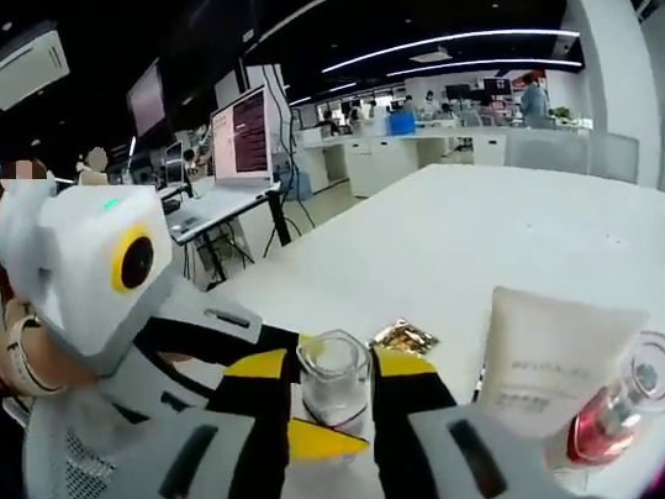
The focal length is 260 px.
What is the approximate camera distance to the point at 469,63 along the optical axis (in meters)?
3.886

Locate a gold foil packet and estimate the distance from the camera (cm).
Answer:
(405, 336), 28.7 cm

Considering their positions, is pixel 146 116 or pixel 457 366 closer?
pixel 457 366

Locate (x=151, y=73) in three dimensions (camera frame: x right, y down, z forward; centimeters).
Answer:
(-95.3, -89.8, 86.6)

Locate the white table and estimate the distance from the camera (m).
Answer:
[495,229], 0.449 m

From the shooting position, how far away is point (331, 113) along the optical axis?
4.936 metres

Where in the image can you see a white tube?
(544, 364)

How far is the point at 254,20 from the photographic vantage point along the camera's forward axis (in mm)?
286

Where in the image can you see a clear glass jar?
(334,377)

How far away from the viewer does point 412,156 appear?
2.591m

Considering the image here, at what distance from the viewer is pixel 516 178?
695 mm

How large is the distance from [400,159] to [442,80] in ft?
12.040

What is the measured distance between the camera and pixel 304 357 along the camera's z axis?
106 mm

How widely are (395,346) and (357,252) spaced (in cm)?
24.5

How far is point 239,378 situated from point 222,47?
21.44 inches

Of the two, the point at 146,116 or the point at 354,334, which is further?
the point at 146,116

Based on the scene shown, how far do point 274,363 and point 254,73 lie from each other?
5025 millimetres

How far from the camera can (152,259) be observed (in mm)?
91

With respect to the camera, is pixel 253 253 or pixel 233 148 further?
pixel 253 253

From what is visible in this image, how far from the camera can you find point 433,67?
4.319 m

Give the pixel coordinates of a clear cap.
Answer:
(649, 373)

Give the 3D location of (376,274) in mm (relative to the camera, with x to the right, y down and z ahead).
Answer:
(72, 41, 418)
